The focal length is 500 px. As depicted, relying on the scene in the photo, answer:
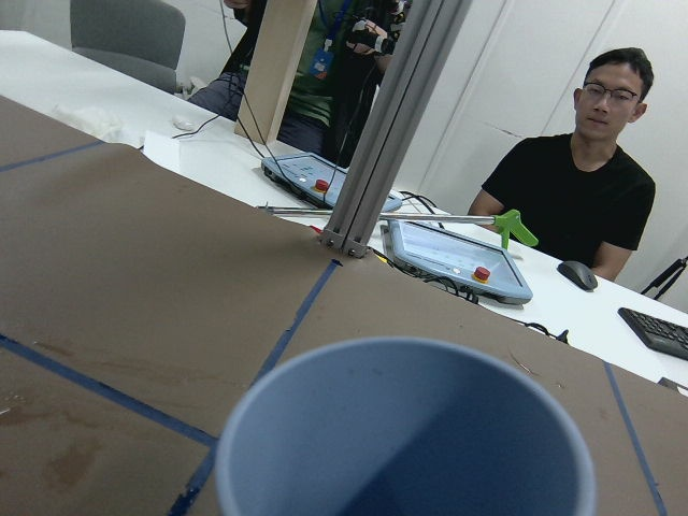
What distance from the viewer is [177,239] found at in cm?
58.9

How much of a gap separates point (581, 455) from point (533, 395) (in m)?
0.03

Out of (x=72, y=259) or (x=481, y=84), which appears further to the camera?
(x=481, y=84)

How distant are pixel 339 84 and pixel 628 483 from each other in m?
1.35

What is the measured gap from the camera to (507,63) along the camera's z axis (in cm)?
231.8

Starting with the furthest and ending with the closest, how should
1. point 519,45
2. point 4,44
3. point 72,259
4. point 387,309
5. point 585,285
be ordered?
point 519,45 → point 4,44 → point 585,285 → point 387,309 → point 72,259

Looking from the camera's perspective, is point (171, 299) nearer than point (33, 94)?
Yes

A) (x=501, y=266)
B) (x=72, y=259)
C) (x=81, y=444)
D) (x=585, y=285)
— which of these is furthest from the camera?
(x=585, y=285)

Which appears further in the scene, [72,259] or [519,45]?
[519,45]

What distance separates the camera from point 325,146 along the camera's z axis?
5.316 feet

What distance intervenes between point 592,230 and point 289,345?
1.31 meters

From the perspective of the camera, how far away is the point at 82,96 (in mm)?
1176

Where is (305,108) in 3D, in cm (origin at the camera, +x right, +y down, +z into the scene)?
(-12.4, -46.4, 155.6)

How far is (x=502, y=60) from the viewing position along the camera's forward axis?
7.601 ft

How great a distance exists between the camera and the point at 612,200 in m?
1.48

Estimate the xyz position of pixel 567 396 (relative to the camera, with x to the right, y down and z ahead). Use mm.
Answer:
(261, 165, 586)

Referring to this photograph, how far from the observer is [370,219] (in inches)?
26.35

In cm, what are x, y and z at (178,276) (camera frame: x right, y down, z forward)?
(-17.6, 2.2, 52.8)

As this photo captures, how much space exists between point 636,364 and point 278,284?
76.6 centimetres

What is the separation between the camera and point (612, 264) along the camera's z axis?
1503 millimetres

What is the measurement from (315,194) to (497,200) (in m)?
0.81

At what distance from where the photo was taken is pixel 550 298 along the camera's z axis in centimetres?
110.2

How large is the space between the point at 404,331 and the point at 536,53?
2132mm
